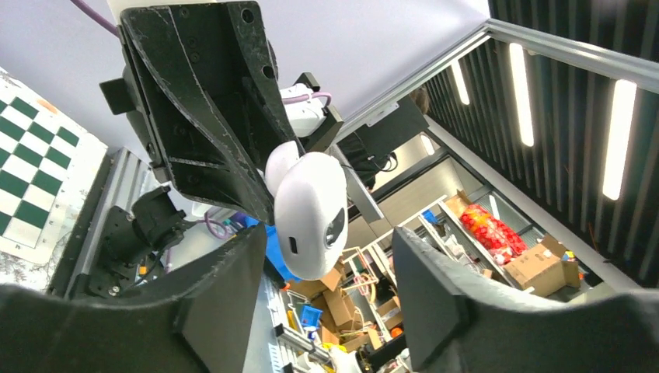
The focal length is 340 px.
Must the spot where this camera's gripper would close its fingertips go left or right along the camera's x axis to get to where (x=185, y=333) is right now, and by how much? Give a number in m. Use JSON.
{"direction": "left", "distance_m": 0.027}

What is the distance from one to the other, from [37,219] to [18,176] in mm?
75

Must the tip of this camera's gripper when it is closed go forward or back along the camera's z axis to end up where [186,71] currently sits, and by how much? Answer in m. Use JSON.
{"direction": "forward", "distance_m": 0.019}

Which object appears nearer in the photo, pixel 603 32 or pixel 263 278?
pixel 263 278

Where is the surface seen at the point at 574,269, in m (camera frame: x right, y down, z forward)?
(2.399, 0.781, 3.256)

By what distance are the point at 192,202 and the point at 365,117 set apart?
21.73 inches

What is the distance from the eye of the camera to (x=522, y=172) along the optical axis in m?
4.065

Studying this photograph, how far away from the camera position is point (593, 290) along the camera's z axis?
337.6 cm

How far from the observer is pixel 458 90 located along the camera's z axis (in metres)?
4.289

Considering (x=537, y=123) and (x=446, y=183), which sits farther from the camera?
(x=446, y=183)

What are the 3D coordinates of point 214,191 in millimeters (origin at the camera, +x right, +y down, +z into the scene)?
(-67, 1, 193)

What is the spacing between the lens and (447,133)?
5.275 m

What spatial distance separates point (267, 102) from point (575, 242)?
4504 millimetres

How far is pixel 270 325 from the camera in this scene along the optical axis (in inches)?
34.05

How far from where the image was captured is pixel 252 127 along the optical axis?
0.203m

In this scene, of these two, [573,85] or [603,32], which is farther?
[573,85]

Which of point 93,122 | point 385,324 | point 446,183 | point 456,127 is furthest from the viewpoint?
point 456,127

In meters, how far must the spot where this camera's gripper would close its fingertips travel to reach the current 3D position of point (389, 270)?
4.109

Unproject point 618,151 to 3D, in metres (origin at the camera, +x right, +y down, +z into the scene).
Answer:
(2.171, -0.287, 2.492)

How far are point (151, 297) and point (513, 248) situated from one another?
421.4 centimetres

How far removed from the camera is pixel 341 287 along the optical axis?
3.855 metres

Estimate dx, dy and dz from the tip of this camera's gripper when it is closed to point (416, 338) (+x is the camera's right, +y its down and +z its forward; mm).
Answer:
(28, 27, -47)

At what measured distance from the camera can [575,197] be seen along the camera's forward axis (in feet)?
11.168

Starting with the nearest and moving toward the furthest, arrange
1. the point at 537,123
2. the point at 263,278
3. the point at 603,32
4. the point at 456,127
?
the point at 263,278
the point at 603,32
the point at 537,123
the point at 456,127

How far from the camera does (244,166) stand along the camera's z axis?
0.161 meters

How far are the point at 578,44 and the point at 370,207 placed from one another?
697 millimetres

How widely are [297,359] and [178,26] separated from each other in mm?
881
